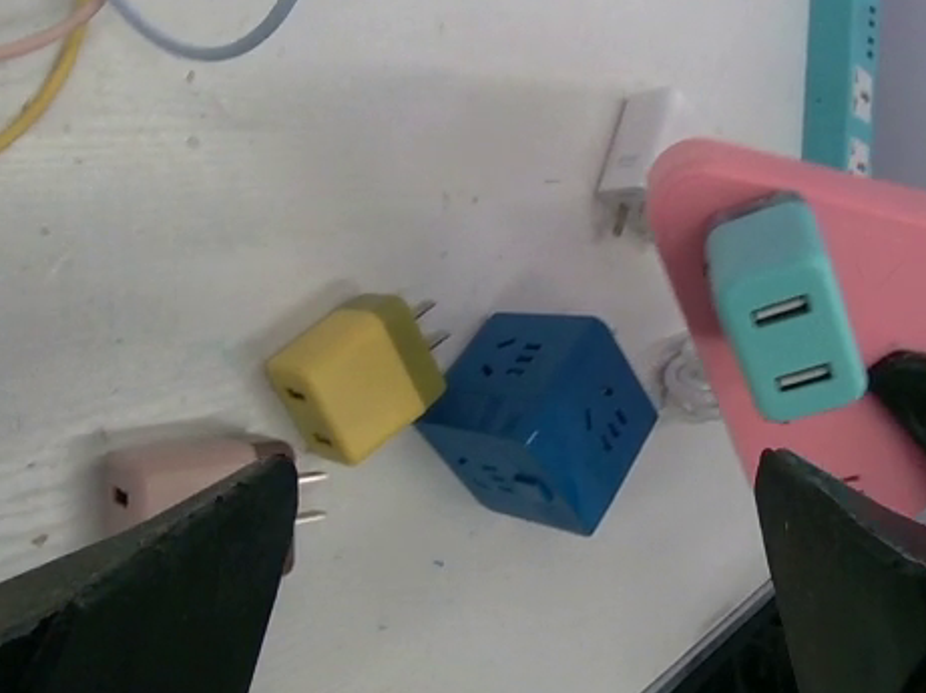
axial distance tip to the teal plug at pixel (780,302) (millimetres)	36
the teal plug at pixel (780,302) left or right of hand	right
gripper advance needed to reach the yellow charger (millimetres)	74
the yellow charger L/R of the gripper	left
